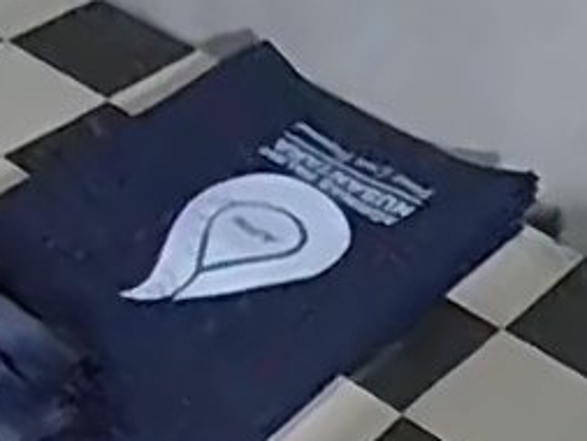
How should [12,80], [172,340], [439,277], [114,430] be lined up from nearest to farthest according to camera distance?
[114,430]
[172,340]
[439,277]
[12,80]

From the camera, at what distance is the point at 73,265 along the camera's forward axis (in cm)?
98.3

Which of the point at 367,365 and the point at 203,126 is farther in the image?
the point at 203,126

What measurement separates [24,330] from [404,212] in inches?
15.29

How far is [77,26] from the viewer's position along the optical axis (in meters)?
1.31

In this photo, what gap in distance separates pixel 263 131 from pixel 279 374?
25.4 centimetres

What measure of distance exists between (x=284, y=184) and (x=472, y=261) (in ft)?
0.54

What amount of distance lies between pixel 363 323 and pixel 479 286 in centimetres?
10.6

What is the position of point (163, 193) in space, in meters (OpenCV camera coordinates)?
(-0.104, -0.021, 1.052)

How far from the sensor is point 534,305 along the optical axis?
1.04m

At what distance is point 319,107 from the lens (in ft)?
3.80

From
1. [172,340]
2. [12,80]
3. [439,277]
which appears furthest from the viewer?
[12,80]

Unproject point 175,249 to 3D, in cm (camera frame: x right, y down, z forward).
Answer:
(-9.1, 2.2, 101.0)

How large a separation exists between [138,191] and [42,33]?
1.066 feet

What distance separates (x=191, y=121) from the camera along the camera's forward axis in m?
1.14

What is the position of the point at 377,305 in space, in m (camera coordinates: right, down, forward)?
(0.064, 0.065, 1.014)

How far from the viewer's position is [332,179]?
3.597 ft

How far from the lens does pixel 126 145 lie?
3.614ft

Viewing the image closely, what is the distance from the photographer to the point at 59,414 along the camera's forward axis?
2.669 ft

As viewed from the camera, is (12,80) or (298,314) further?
(12,80)

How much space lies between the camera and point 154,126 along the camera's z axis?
1138 millimetres

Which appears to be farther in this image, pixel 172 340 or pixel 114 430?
pixel 172 340

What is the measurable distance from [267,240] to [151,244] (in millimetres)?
94
